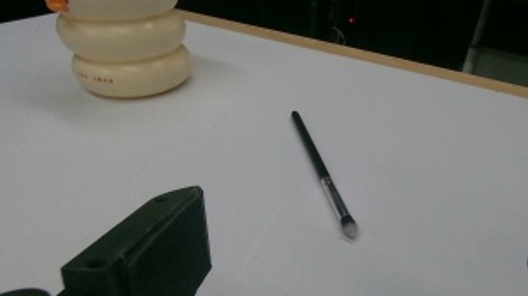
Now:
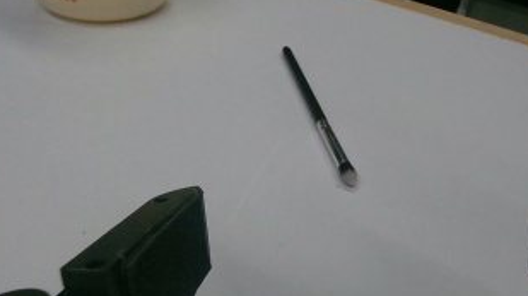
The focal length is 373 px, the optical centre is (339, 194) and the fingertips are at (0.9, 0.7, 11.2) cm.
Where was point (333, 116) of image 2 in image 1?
[335, 173]
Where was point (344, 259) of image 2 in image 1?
out of view
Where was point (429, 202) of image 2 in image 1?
[428, 251]
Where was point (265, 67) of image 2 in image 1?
[275, 131]
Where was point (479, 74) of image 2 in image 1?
[478, 127]
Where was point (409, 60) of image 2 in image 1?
[411, 118]
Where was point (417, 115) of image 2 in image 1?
[417, 168]
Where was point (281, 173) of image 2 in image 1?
[286, 228]
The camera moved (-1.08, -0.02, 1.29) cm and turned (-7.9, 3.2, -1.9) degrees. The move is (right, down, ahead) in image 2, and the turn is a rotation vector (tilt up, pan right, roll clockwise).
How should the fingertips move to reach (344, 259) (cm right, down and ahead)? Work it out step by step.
In image 1: out of view, so can't triangulate
Estimated depth ≈ 16.7 cm
Right of the camera = (x − centre x) × depth ÷ focal length = (344 − 339) × 16.7 ÷ 373 = 0.2 cm
Down from the camera = (y − centre y) × depth ÷ focal length = (259 − 194) × 16.7 ÷ 373 = 2.9 cm
From the fingertips = (right, down, depth) − fingertips = (0.2, 2.9, 16.7) − (0.9, 0.7, 11.2) = (-0.7, 2.2, 5.5) cm
Is that point where the fingertips would close? no
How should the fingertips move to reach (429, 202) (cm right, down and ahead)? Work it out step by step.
In image 1: (428, 251)
Lens distortion: small
With the camera's turn undone = (428, 251) rotated by (7.9, -3.2, 1.9) degrees = (404, 201)
Parallax in x = 404 − 429 = -25 px
Pixels from centre = 404 − 339 = 65 px
Depth = (focal length × move right − pixels from centre × move ahead) ÷ parallax = (373 × (-1.08) − 65 × 1.29) ÷ (-25) = (-402.84 − 83.85) ÷ (-25) = -486.69 ÷ (-25) = 19.5 cm
Right of the camera = (x − centre x) × depth ÷ focal length = (429 − 339) × 19.5 ÷ 373 = 4.7 cm
Down from the camera = (y − centre y) × depth ÷ focal length = (202 − 194) × 19.5 ÷ 373 = 0.4 cm
From the fingertips = (right, down, depth) − fingertips = (4.7, 0.4, 19.5) − (0.9, 0.7, 11.2) = (3.8, -0.3, 8.3) cm
Is that point where the fingertips would close? no
